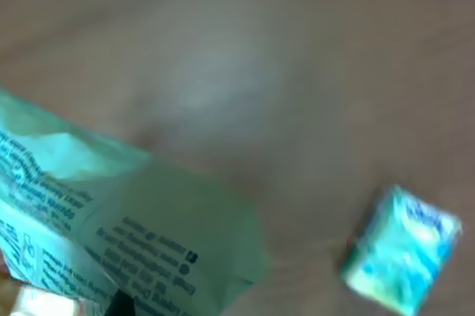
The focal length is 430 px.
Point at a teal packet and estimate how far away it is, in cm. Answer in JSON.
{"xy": [404, 245], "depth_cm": 28.4}
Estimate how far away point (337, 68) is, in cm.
30.5
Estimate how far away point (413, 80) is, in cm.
30.0
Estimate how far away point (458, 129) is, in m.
0.298
